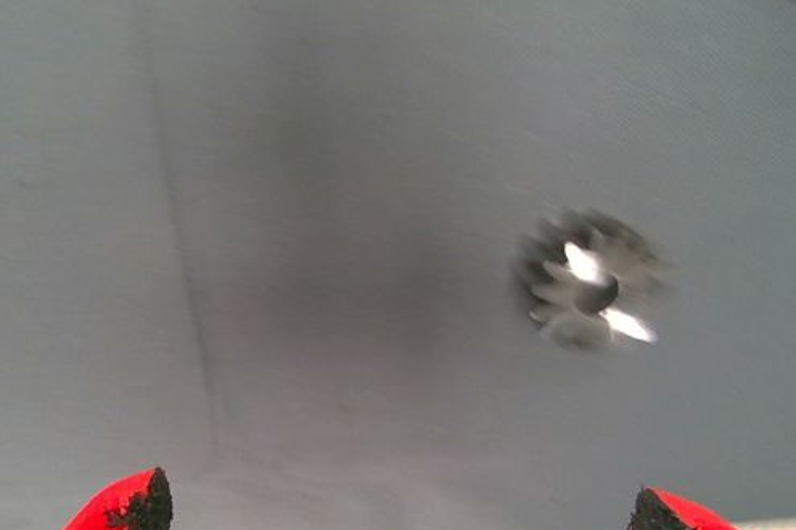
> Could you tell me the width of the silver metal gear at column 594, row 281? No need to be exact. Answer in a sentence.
Measured across, the silver metal gear at column 594, row 281 comes to 5cm.
